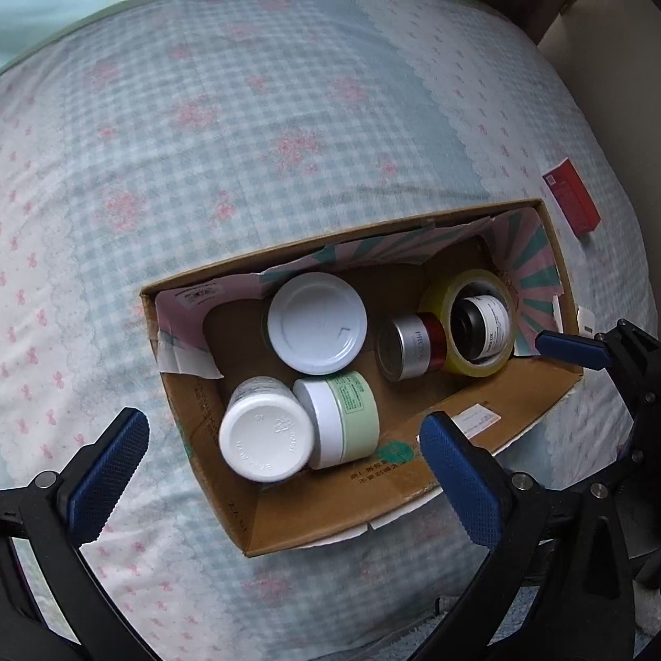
1. Is the silver-and-red jar located at column 411, row 345 to the right of the white bottle located at column 266, row 437 or to the left of it, in the image?
right
2. If someone dragged the yellow tape roll located at column 469, row 328 to the white bottle located at column 266, row 437, would that drag bring the object closer to the camera or farther from it?
closer
3. Compared with the yellow tape roll located at column 469, row 328, is the white bottle located at column 266, row 437 further right or left in the photo?
left
4. If the gripper picked up the white bottle located at column 266, row 437, would it bring it closer to the camera or farther from the camera to place it at the silver-and-red jar located at column 411, row 345?
farther
5. From the viewpoint of the camera, is the pale green jar located at column 345, row 419 to the right or left of the yellow tape roll located at column 469, row 328?
left
